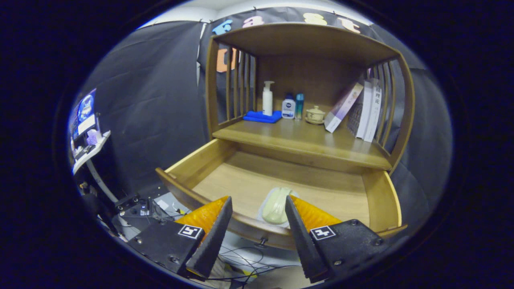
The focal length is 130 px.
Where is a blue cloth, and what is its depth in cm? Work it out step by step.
Location: (254, 117)
Edges: (243, 117), (281, 116)
Apparent size = sqrt((281 - 243)^2 + (117 - 116)^2) = 38 px
Real size: about 16.3 cm
Depth = focal length * real size / apparent size = 130 * 16.3 / 38 = 55.8 cm
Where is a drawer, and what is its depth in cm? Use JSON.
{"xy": [233, 169], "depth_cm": 38.9}
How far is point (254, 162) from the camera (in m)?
0.433
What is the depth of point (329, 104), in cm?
49.3
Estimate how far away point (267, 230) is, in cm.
11.9
